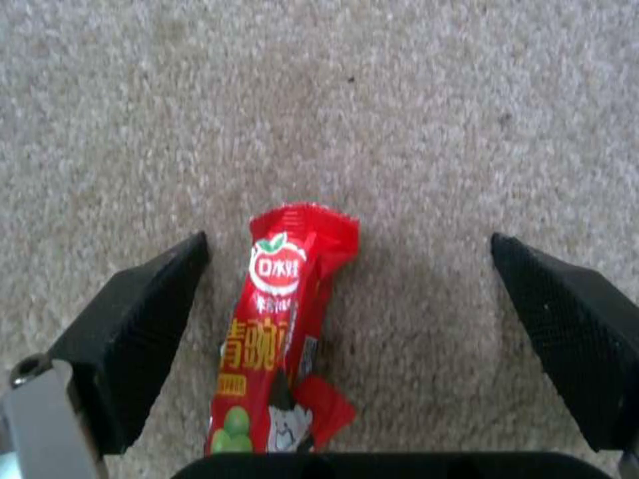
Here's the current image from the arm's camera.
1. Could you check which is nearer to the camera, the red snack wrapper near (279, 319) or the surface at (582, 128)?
red snack wrapper near (279, 319)
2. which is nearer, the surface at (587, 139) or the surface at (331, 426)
surface at (331, 426)
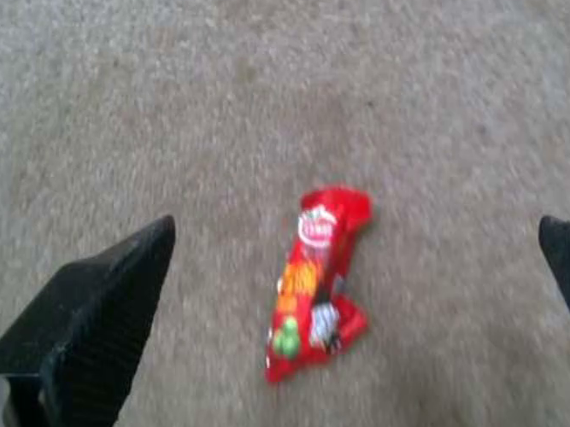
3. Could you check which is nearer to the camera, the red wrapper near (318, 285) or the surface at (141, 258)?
surface at (141, 258)
